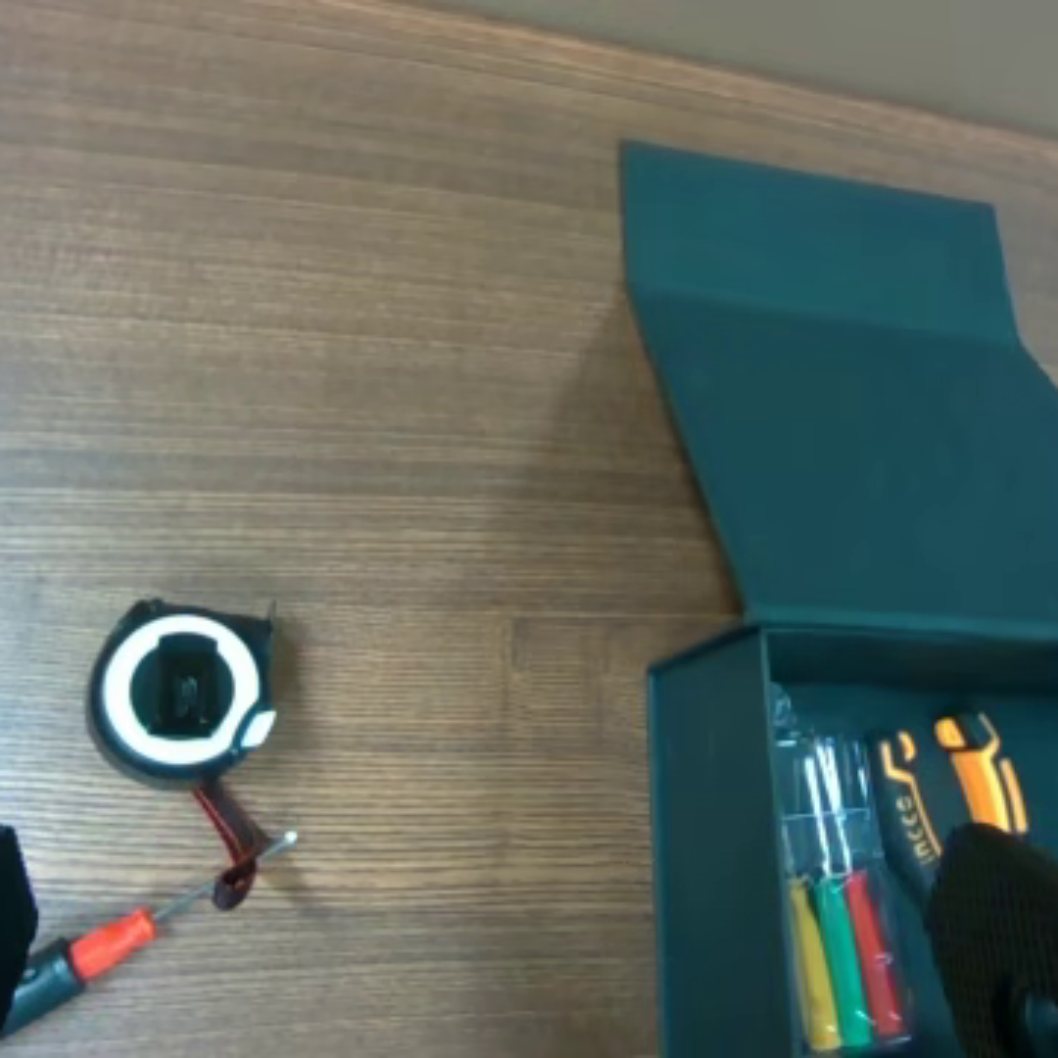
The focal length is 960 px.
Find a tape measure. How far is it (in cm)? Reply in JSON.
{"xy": [180, 715], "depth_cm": 28.4}
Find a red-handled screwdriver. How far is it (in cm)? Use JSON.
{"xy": [63, 968], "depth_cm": 27.5}
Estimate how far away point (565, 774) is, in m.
0.34
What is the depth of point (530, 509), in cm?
37.0
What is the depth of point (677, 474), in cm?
39.0
